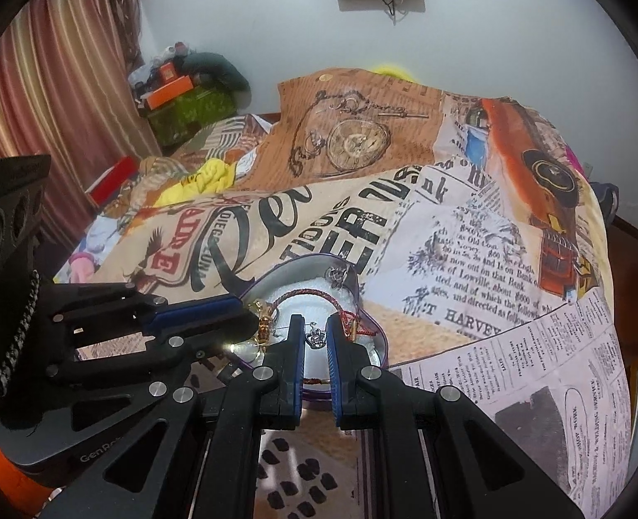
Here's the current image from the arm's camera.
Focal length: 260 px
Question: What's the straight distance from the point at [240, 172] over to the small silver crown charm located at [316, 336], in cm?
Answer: Best guess: 54.4 centimetres.

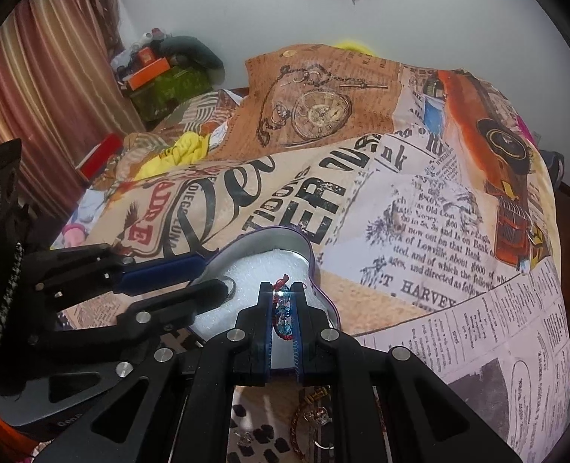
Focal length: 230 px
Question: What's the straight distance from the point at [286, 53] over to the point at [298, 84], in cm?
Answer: Best guess: 12.5 centimetres.

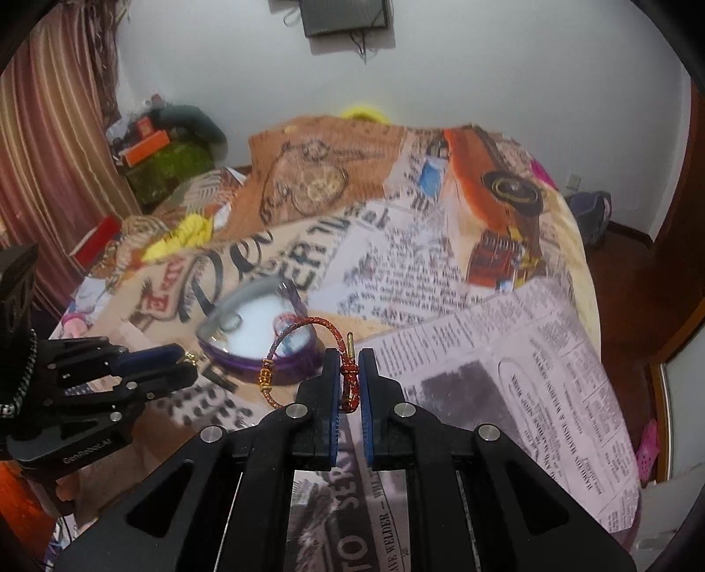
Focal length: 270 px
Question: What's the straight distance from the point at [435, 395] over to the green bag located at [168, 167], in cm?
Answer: Best guess: 169.7 centimetres.

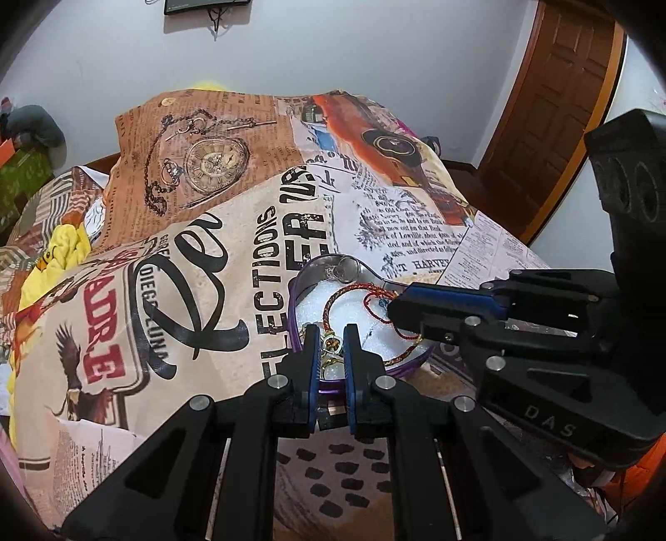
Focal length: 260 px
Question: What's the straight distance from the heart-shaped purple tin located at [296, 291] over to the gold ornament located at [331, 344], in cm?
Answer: Best guess: 4.2 centimetres.

